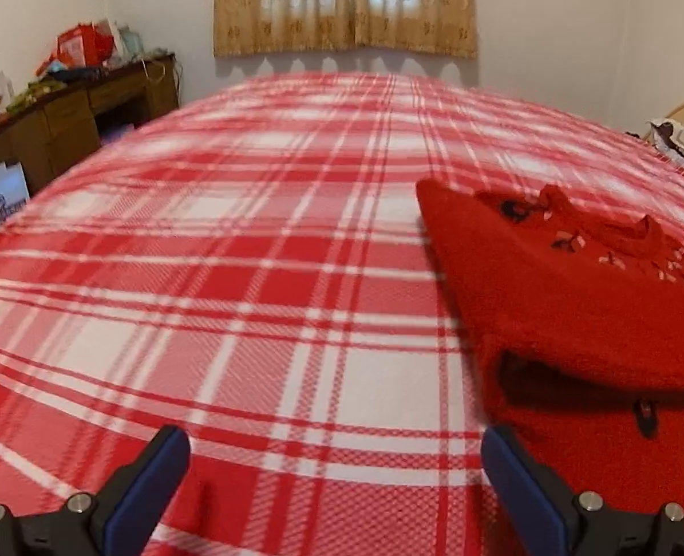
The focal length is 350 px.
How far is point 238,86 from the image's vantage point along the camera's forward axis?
934 mm

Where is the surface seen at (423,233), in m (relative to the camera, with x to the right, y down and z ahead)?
(0.058, -0.033, 0.247)

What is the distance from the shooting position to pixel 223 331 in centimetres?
17.4

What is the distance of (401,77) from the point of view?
104.9 cm

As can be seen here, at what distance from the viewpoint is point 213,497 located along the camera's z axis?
10.6 cm

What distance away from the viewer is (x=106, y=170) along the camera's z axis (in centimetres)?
37.3

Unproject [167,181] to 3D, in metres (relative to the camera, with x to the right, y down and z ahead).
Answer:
(-0.182, -0.108, 0.329)

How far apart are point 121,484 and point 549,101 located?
2346 millimetres

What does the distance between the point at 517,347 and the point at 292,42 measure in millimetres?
2102

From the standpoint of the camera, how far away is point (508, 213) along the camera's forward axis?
264 millimetres

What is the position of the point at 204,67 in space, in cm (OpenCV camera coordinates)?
(-85.0, -138.5, 183.9)

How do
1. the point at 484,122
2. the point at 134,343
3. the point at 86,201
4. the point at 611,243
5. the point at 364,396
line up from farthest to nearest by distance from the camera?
1. the point at 484,122
2. the point at 86,201
3. the point at 611,243
4. the point at 134,343
5. the point at 364,396

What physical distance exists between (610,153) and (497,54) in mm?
1463

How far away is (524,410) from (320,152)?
1.104ft

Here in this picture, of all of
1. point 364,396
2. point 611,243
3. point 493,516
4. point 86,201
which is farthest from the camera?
point 86,201

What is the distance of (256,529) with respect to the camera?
9.8cm

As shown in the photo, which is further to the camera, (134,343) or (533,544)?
(134,343)

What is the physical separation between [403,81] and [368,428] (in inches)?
42.29

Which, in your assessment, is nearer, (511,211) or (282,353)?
(282,353)

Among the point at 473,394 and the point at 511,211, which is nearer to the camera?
the point at 473,394

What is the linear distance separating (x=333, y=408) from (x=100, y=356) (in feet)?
0.430

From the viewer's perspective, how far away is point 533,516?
0.064 m

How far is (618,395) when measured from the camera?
0.124 metres
